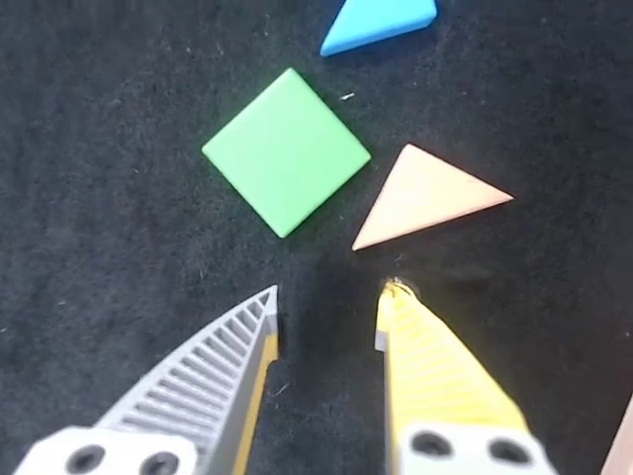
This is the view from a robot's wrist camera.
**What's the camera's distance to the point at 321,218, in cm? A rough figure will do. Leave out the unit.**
14

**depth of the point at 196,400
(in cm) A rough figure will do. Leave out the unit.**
9

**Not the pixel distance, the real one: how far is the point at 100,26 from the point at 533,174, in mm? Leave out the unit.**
139

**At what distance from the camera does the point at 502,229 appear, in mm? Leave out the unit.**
140

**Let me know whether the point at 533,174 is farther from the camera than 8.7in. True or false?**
False

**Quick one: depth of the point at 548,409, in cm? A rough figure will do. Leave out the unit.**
14

